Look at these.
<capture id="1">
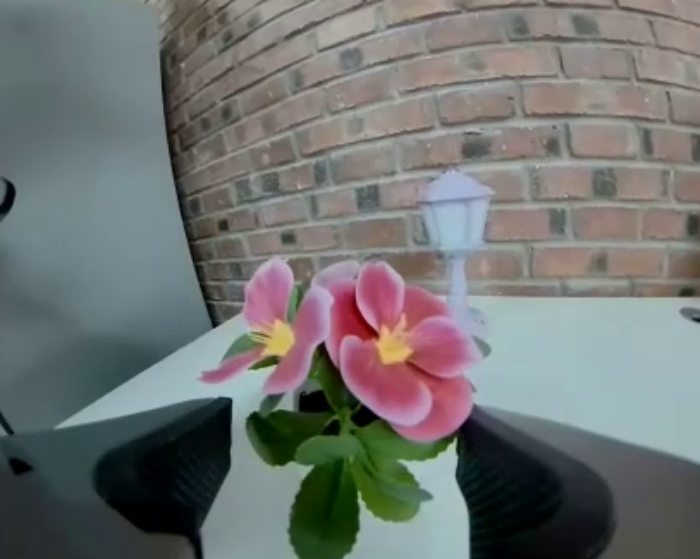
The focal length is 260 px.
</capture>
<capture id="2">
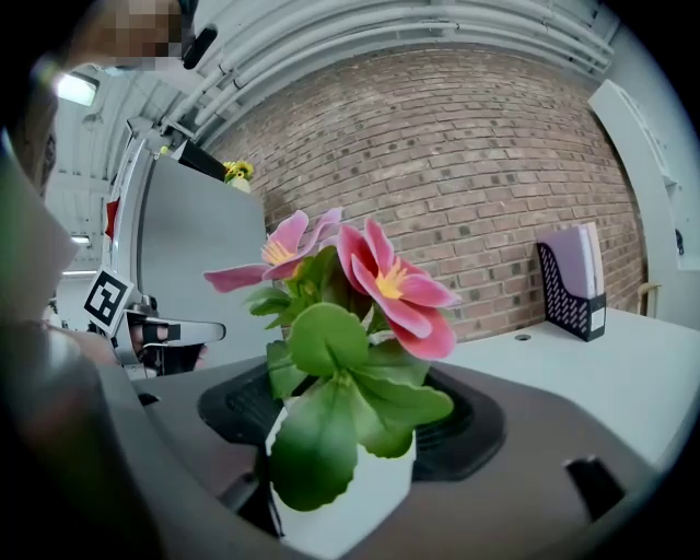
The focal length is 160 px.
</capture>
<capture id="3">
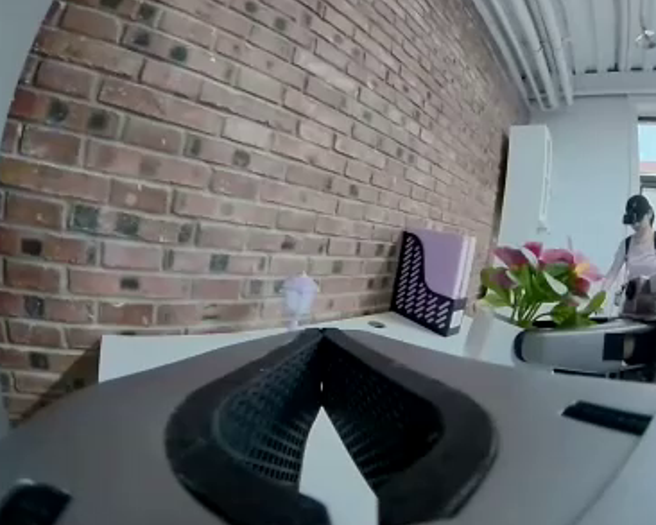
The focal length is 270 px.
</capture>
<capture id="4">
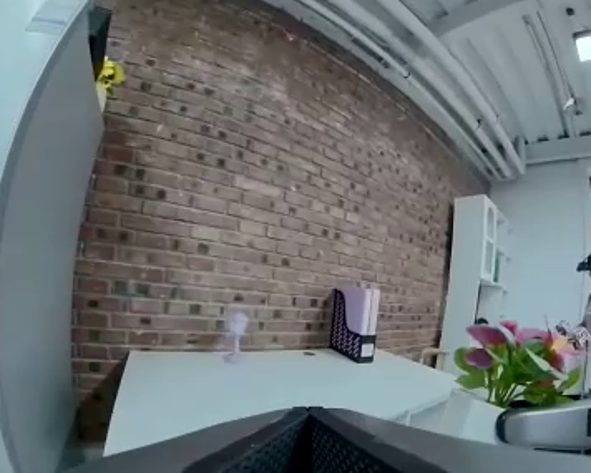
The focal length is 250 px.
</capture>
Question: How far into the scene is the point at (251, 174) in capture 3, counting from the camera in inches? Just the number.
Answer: 22.3

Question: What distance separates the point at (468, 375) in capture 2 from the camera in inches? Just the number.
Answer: 2.5

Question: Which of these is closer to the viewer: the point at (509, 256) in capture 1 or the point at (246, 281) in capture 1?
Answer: point at (509, 256) in capture 1

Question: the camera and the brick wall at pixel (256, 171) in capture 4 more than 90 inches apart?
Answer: Nope

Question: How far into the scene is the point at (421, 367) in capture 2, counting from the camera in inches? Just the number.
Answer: 3.0

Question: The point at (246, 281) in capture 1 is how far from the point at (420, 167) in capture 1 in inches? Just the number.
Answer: 18.2

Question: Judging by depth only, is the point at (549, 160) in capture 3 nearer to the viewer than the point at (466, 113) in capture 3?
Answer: Nope

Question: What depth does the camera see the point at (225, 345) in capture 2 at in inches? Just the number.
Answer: 16.4

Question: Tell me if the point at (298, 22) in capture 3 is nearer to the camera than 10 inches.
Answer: Nope

